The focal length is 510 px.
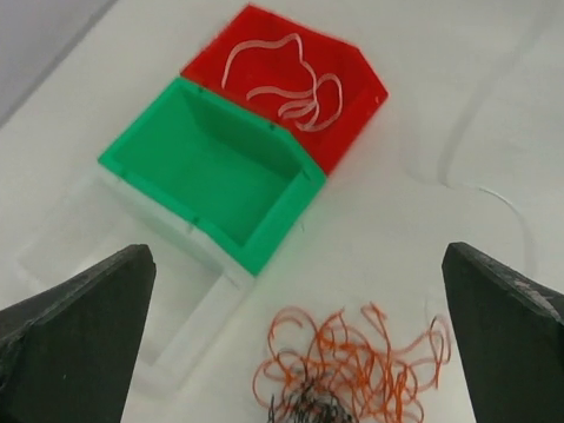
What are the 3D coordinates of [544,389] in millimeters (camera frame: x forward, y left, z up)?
(87, -45, -31)

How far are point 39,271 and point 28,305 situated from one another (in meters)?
0.420

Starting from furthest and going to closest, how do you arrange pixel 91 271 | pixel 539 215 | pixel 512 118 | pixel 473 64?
pixel 473 64, pixel 512 118, pixel 539 215, pixel 91 271

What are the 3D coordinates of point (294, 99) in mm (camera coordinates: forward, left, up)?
(573, -15, 127)

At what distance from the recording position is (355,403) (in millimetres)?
426

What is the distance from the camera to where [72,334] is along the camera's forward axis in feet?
0.323

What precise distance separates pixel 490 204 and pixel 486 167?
4.2 centimetres

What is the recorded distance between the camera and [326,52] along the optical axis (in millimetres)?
527

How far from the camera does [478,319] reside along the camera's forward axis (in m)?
0.119

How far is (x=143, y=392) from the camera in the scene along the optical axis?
46.1cm

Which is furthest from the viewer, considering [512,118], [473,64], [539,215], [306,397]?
[473,64]

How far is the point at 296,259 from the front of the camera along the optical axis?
496 millimetres

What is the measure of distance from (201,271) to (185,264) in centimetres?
1.9

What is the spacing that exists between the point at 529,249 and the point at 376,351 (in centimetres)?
17.4

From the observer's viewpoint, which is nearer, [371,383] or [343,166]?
[371,383]

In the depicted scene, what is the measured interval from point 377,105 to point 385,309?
21.5 cm

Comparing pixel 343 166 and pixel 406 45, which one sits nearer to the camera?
pixel 343 166

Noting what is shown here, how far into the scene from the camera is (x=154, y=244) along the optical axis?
0.523 m

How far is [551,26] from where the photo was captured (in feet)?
1.907

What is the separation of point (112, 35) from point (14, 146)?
19.1cm

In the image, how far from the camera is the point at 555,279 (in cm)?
45.3

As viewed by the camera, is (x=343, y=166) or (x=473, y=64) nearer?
(x=343, y=166)

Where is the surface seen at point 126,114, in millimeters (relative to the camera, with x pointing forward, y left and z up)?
(607, 184, 115)
